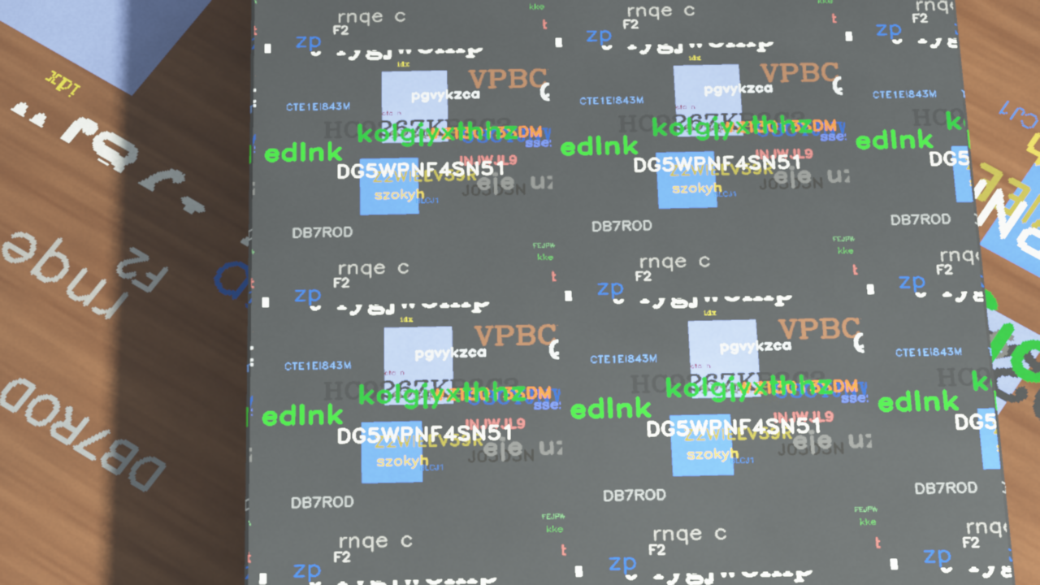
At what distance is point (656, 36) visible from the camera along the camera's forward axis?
0.816 meters

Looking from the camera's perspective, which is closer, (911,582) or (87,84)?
(911,582)

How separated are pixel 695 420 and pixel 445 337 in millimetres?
57

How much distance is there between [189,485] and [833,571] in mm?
163

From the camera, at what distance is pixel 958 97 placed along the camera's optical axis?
808 millimetres

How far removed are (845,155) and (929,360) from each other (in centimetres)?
5.4

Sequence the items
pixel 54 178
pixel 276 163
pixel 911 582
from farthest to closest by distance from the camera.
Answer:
pixel 54 178 → pixel 276 163 → pixel 911 582

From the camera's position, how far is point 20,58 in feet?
2.911

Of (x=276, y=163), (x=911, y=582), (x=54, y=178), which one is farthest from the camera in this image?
(x=54, y=178)

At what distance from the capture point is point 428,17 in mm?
819

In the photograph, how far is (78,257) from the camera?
2.820 feet

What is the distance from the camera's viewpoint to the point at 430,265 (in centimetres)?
78.7

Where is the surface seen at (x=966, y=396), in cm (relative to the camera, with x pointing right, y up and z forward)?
(9.6, -2.2, 77.1)

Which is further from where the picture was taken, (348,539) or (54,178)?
(54,178)

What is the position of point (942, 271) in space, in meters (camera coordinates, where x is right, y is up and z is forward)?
(0.093, 0.005, 0.786)

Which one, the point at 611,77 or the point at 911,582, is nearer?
the point at 911,582

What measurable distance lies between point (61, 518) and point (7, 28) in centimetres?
13.7

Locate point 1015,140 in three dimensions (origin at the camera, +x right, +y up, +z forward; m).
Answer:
(0.121, 0.037, 0.876)

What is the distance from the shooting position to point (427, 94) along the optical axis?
2.652 ft

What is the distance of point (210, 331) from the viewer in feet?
2.788

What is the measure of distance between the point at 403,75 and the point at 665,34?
0.198 ft

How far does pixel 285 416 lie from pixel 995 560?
0.154m

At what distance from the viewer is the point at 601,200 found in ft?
2.608
